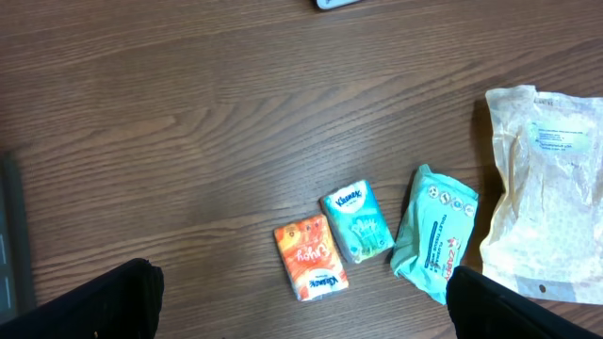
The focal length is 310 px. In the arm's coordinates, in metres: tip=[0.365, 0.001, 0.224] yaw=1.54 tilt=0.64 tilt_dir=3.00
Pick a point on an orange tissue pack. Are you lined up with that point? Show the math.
Orange tissue pack: pixel (304, 239)
Where the gripper would land if lowered straight down: (284, 242)
Error right in the image ~ 0.020 m
Error up in the image ~ 0.004 m
Image right, in the arm's axes = (cos(yaw), sin(yaw)) = (cos(1.54), sin(1.54)) = (0.031, 1.000)
Image up, in the arm's axes = (-sin(yaw), cos(yaw)) = (-1.000, 0.031)
Move = error right * image right + error up * image up = 0.020 * (0.031, 1.000) + 0.004 * (-1.000, 0.031) = (-0.003, 0.020) m
Target = tip + move = (0.365, 0.001) + (-0.003, 0.020) = (0.362, 0.021) m
Distance to move = sqrt((-0.003)**2 + 0.020**2) = 0.02022 m
Lined up (within 0.02 m)? 0.02022 >= 0.02, so no
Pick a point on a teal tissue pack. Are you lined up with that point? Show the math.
Teal tissue pack: pixel (350, 206)
Where the gripper would land if lowered straight down: (284, 242)
Error right in the image ~ 0.065 m
Error up in the image ~ 0.035 m
Image right, in the arm's axes = (cos(yaw), sin(yaw)) = (cos(1.54), sin(1.54)) = (0.031, 1.000)
Image up, in the arm's axes = (-sin(yaw), cos(yaw)) = (-1.000, 0.031)
Move = error right * image right + error up * image up = 0.065 * (0.031, 1.000) + 0.035 * (-1.000, 0.031) = (-0.033, 0.066) m
Target = tip + move = (0.365, 0.001) + (-0.033, 0.066) = (0.332, 0.067) m
Distance to move = sqrt((-0.033)**2 + 0.066**2) = 0.074 m
Lined up (within 0.02 m)? 0.074 >= 0.02, so no
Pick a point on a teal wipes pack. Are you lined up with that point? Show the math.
Teal wipes pack: pixel (438, 220)
Where the gripper would land if lowered straight down: (284, 242)
Error right in the image ~ 0.158 m
Error up in the image ~ 0.023 m
Image right, in the arm's axes = (cos(yaw), sin(yaw)) = (cos(1.54), sin(1.54)) = (0.031, 1.000)
Image up, in the arm's axes = (-sin(yaw), cos(yaw)) = (-1.000, 0.031)
Move = error right * image right + error up * image up = 0.158 * (0.031, 1.000) + 0.023 * (-1.000, 0.031) = (-0.018, 0.159) m
Target = tip + move = (0.365, 0.001) + (-0.018, 0.159) = (0.347, 0.160) m
Distance to move = sqrt((-0.018)**2 + 0.159**2) = 0.160 m
Lined up (within 0.02 m)? 0.160 >= 0.02, so no
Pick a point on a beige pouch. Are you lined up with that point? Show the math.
Beige pouch: pixel (541, 249)
Where the gripper would land if lowered straight down: (284, 242)
Error right in the image ~ 0.266 m
Error up in the image ~ -0.006 m
Image right, in the arm's axes = (cos(yaw), sin(yaw)) = (cos(1.54), sin(1.54)) = (0.031, 1.000)
Image up, in the arm's axes = (-sin(yaw), cos(yaw)) = (-1.000, 0.031)
Move = error right * image right + error up * image up = 0.266 * (0.031, 1.000) + (-0.006) * (-1.000, 0.031) = (0.014, 0.266) m
Target = tip + move = (0.365, 0.001) + (0.014, 0.266) = (0.379, 0.267) m
Distance to move = sqrt(0.014**2 + 0.266**2) = 0.266 m
Lined up (within 0.02 m)? 0.266 >= 0.02, so no
